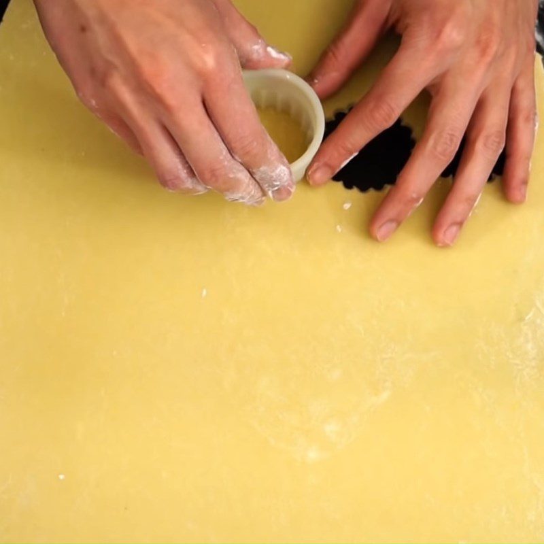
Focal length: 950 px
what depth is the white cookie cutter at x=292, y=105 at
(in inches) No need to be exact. 18
